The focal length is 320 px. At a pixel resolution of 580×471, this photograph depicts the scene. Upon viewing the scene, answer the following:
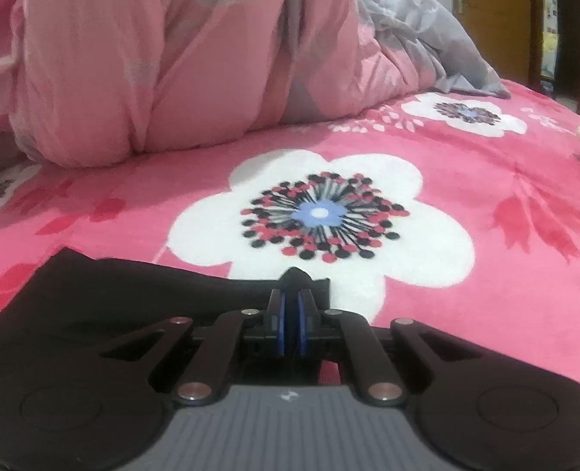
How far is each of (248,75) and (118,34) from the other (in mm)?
153

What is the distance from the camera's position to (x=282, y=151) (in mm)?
370

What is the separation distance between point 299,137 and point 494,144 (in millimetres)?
263

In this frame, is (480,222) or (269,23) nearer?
(480,222)

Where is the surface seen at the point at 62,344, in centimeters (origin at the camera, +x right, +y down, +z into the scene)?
(-12.7, 6.3, 14.2)

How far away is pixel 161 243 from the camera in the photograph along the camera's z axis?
0.844ft

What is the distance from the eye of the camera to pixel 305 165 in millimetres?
338

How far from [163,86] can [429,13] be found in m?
0.558

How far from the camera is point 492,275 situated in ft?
0.604

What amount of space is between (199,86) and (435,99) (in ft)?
1.466

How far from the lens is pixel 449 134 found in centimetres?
36.9

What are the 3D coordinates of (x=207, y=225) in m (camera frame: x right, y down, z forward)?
(-0.070, -0.008, 0.269)

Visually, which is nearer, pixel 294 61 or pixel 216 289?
pixel 216 289

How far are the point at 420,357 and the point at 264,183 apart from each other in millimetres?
269

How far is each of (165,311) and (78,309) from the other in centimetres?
7.7

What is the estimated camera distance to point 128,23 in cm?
22.1

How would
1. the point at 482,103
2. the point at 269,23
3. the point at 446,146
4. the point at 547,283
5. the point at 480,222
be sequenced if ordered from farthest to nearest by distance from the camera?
the point at 482,103
the point at 446,146
the point at 269,23
the point at 480,222
the point at 547,283

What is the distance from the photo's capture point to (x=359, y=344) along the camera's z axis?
0.077 m

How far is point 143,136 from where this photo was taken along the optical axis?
36.6 centimetres

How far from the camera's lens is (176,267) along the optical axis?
22.8cm

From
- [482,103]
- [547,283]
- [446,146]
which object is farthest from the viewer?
[482,103]

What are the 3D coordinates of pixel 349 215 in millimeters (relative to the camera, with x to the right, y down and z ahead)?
(48, -16, 259)
